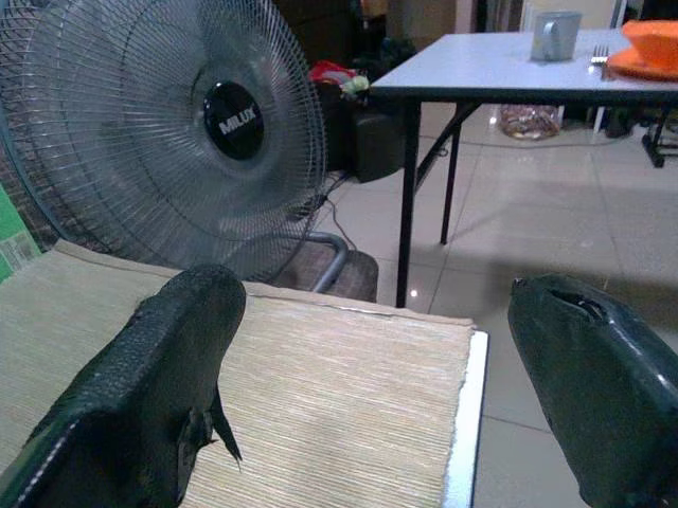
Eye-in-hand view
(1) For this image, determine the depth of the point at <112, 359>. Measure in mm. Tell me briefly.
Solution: In camera coordinates, the point at <112, 359> has a depth of 62 millimetres.
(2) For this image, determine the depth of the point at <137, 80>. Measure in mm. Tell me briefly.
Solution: In camera coordinates, the point at <137, 80> has a depth of 420 millimetres.
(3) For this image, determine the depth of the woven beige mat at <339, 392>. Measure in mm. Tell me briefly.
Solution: In camera coordinates, the woven beige mat at <339, 392> has a depth of 215 millimetres.
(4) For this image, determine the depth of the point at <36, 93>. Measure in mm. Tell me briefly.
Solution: In camera coordinates, the point at <36, 93> has a depth of 368 millimetres.
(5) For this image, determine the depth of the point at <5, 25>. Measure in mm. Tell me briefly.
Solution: In camera coordinates, the point at <5, 25> has a depth of 348 millimetres.
